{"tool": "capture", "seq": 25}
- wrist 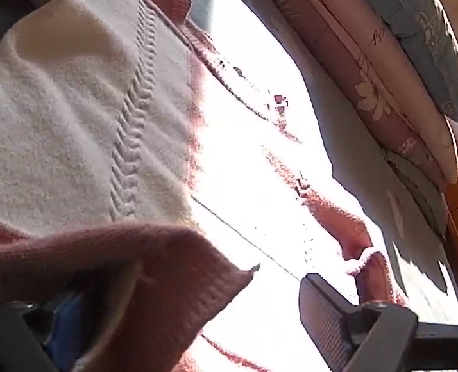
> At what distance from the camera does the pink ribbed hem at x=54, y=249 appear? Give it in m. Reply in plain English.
The pink ribbed hem at x=54, y=249 lies at roughly 0.138 m from the camera.
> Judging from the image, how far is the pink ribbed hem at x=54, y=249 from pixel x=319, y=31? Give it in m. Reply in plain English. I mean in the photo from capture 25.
The distance separating the pink ribbed hem at x=54, y=249 and pixel x=319, y=31 is roughly 1.019 m.
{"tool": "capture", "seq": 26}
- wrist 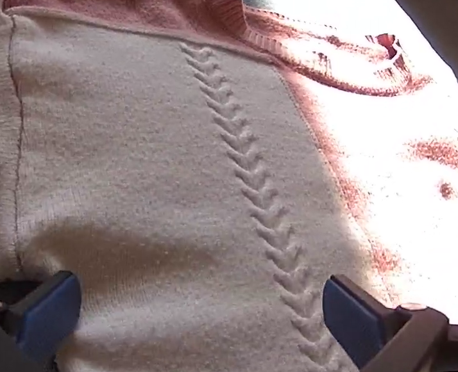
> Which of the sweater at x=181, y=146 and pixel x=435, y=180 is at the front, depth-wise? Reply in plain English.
Measured from the camera, the closer of the sweater at x=181, y=146 and pixel x=435, y=180 is the sweater at x=181, y=146.
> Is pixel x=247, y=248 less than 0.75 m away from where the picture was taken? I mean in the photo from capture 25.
Yes
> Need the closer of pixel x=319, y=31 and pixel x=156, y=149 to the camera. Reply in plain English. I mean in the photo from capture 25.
Measured from the camera, the closer of pixel x=319, y=31 and pixel x=156, y=149 is pixel x=156, y=149.
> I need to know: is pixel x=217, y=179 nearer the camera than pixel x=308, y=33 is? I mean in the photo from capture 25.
Yes
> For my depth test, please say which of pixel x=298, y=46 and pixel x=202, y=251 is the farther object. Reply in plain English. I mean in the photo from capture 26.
Of the pair pixel x=298, y=46 and pixel x=202, y=251, the one farther out is pixel x=298, y=46.
